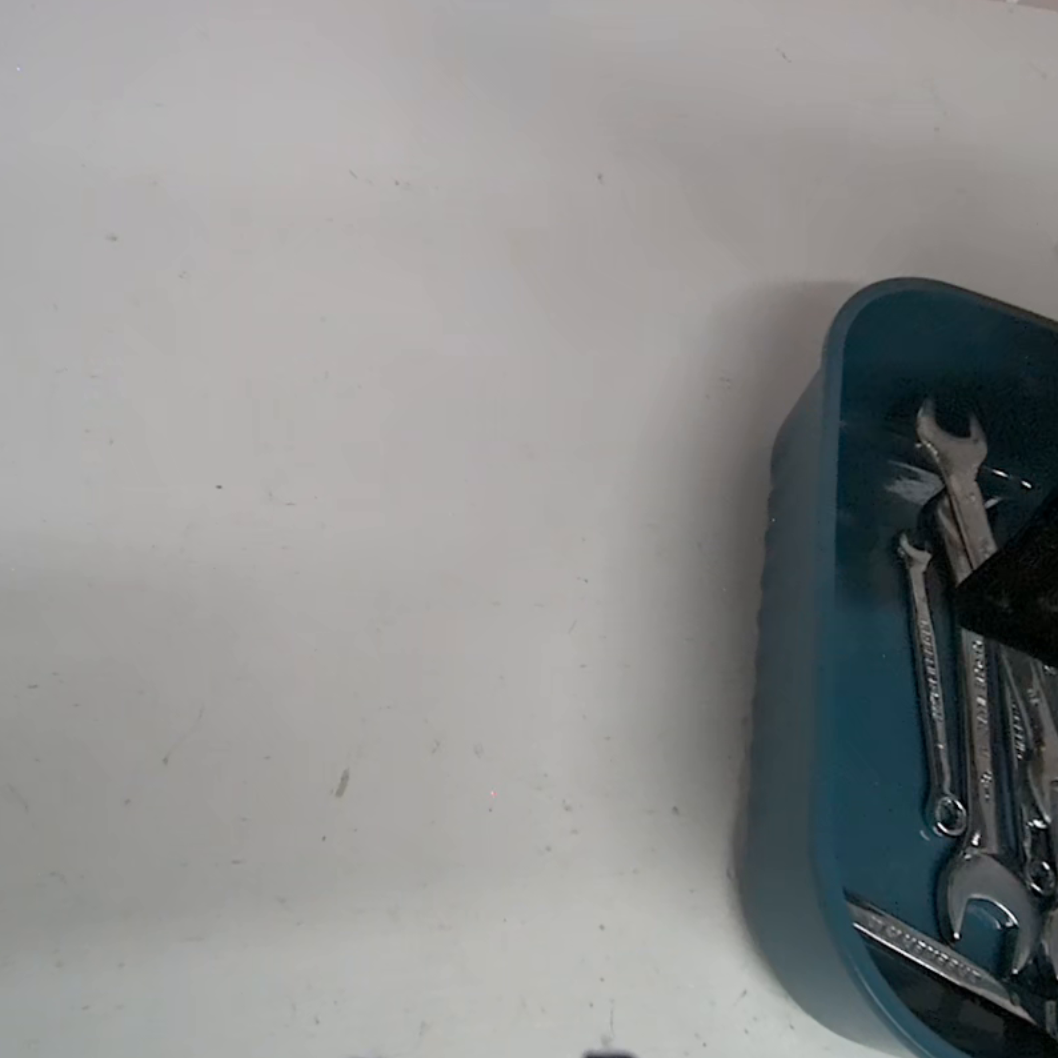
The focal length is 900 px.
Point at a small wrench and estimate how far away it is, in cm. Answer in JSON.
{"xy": [948, 814], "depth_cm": 30.5}
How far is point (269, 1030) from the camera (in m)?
0.238
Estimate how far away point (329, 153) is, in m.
0.367
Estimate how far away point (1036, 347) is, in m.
0.325
